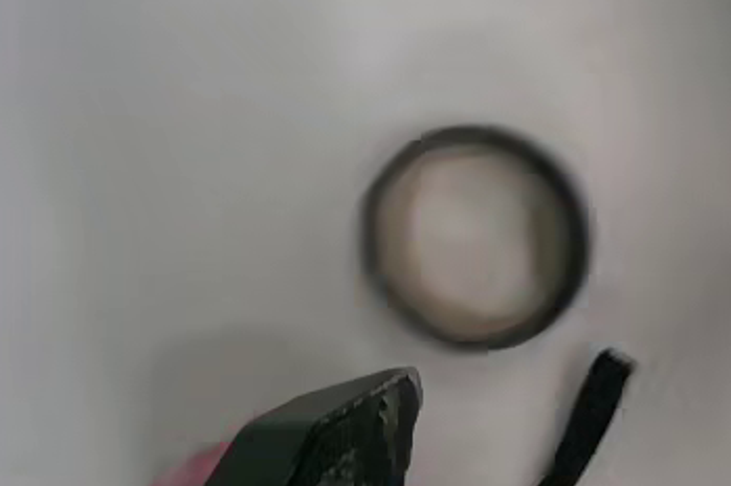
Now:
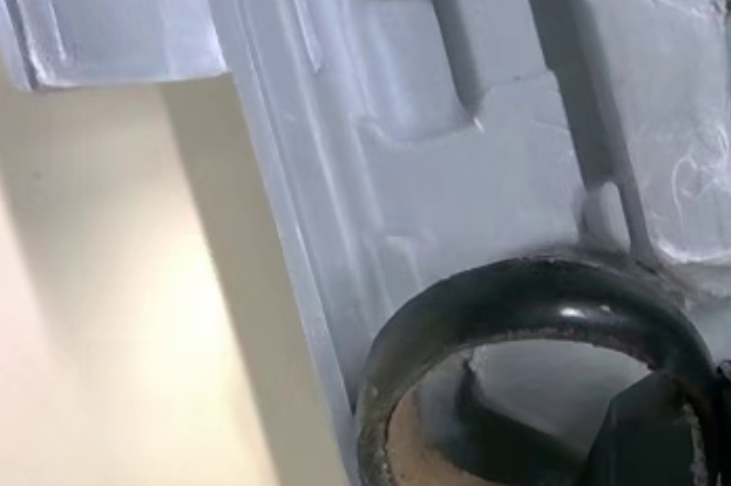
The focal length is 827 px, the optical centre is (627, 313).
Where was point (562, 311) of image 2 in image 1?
moved
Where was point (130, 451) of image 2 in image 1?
out of view
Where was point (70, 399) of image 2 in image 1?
out of view
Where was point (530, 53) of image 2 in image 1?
out of view
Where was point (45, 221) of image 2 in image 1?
out of view
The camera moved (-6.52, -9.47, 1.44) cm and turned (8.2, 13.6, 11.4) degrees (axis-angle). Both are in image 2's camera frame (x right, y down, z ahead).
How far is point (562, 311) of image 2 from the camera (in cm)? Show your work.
In image 1: it moved, so can't triangulate
Depth by eye ≈ 8.2 cm
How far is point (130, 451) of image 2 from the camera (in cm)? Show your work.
In image 1: out of view, so can't triangulate
Depth by eye ≈ 12.1 cm
